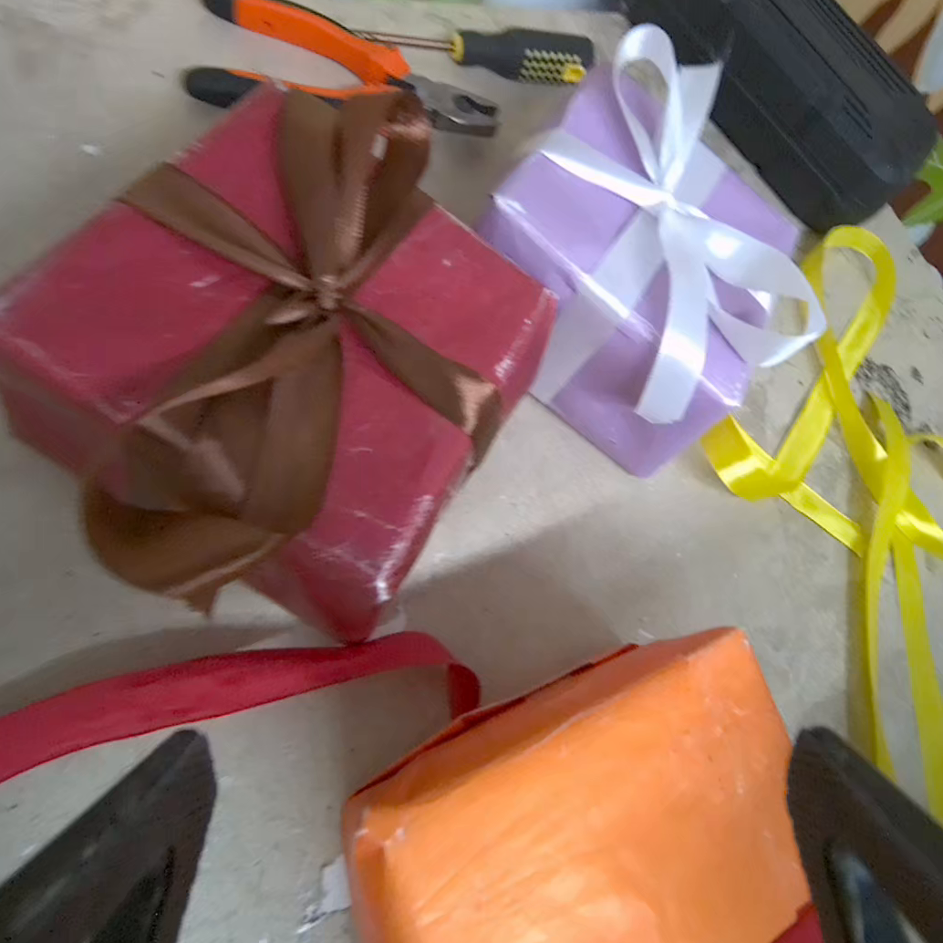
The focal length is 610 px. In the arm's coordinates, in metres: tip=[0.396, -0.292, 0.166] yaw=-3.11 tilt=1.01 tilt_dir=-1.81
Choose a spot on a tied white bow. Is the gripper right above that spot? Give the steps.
Tied white bow: pixel (682, 228)
Where the gripper would land: (347, 769)
Gap right in the picture ≈ 0.104 m
Gap up in the picture ≈ 0.192 m
Picture right, in the arm's axes = (cos(yaw), sin(yaw)) = (cos(-3.11), sin(-3.11)) = (-1.000, -0.032)
Picture up, in the arm's axes = (-sin(yaw), cos(yaw)) = (0.032, -1.000)
Move = gap right × picture right + gap up × picture up = 0.104 × (-1.000, -0.032) + 0.192 × (0.032, -1.000) = (-0.098, -0.195) m
Goal = tip + move = (0.396, -0.292) + (-0.098, -0.195) = (0.298, -0.487) m
Length of the move = √((-0.098)² + (-0.195)²) = 0.218 m
Lined up (within 0.02 m)? 0.218 ≥ 0.02, so no
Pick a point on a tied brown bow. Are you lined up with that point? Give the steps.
Tied brown bow: pixel (323, 297)
Where the gripper would land: (347, 769)
Gap right in the picture ≈ -0.036 m
Gap up in the picture ≈ 0.120 m
Picture right, in the arm's axes = (cos(yaw), sin(yaw)) = (cos(-3.11), sin(-3.11)) = (-1.000, -0.032)
Picture up, in the arm's axes = (-sin(yaw), cos(yaw)) = (0.032, -1.000)
Move = gap right × picture right + gap up × picture up = -0.036 × (-1.000, -0.032) + 0.120 × (0.032, -1.000) = (0.040, -0.119) m
Goal = tip + move = (0.396, -0.292) + (0.040, -0.119) = (0.436, -0.411) m
Length of the move = √(0.040² + (-0.119)²) = 0.126 m
Lined up (within 0.02 m)? 0.126 ≥ 0.02, so no
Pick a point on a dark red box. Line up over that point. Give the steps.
Dark red box: pixel (253, 332)
Where the gripper would land: (347, 769)
Gap right in the picture ≈ -0.054 m
Gap up in the picture ≈ 0.105 m
Picture right, in the arm's axes = (cos(yaw), sin(yaw)) = (cos(-3.11), sin(-3.11)) = (-1.000, -0.032)
Picture up, in the arm's axes = (-sin(yaw), cos(yaw)) = (0.032, -1.000)
Move = gap right × picture right + gap up × picture up = -0.054 × (-1.000, -0.032) + 0.105 × (0.032, -1.000) = (0.057, -0.103) m
Goal = tip + move = (0.396, -0.292) + (0.057, -0.103) = (0.453, -0.395) m
Length of the move = √(0.057² + (-0.103)²) = 0.118 m
Lined up before the move (within 0.02 m)? 0.118 ≥ 0.02, so no
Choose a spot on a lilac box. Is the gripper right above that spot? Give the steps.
Lilac box: pixel (644, 278)
Where the gripper would land: (347, 769)
Gap right in the picture ≈ 0.086 m
Gap up in the picture ≈ 0.166 m
Picture right, in the arm's axes = (cos(yaw), sin(yaw)) = (cos(-3.11), sin(-3.11)) = (-1.000, -0.032)
Picture up, in the arm's axes = (-sin(yaw), cos(yaw)) = (0.032, -1.000)
Move = gap right × picture right + gap up × picture up = 0.086 × (-1.000, -0.032) + 0.166 × (0.032, -1.000) = (-0.081, -0.169) m
Goal = tip + move = (0.396, -0.292) + (-0.081, -0.169) = (0.315, -0.461) m
Length of the move = √((-0.081)² + (-0.169)²) = 0.187 m
Lined up (within 0.02 m)? 0.187 ≥ 0.02, so no
